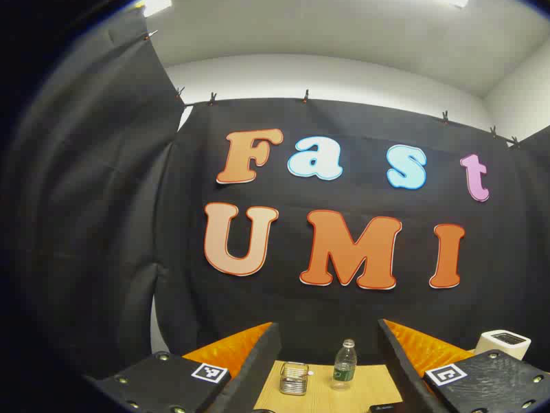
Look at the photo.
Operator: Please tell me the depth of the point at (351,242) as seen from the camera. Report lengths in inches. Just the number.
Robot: 28.2
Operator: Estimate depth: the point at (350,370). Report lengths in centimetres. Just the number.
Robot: 39.9
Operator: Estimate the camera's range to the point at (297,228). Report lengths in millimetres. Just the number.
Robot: 777
